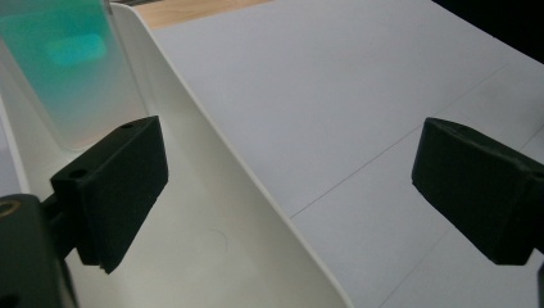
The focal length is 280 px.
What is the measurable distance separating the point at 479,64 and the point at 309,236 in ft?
1.350

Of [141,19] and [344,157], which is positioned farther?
[344,157]

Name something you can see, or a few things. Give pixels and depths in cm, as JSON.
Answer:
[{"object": "teal card", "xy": [71, 63], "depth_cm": 22.4}]

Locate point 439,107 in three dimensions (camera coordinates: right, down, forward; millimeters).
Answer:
(215, -61, 356)

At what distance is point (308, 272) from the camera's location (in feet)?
0.445

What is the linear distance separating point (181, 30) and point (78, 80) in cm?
17.1

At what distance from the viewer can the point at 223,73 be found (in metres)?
0.330

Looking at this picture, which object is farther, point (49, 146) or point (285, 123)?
point (285, 123)

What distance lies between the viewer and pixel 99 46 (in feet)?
0.747

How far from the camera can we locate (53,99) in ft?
0.750

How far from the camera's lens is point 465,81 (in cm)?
39.9

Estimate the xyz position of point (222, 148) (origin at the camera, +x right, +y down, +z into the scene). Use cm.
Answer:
(-2.9, -0.4, 16.3)

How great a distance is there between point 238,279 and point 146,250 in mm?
70

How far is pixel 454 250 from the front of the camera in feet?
0.799

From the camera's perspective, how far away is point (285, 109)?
0.311m

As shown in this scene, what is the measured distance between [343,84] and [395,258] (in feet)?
0.705

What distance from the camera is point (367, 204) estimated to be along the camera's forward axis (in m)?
0.257

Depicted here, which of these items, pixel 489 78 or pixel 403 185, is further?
pixel 489 78
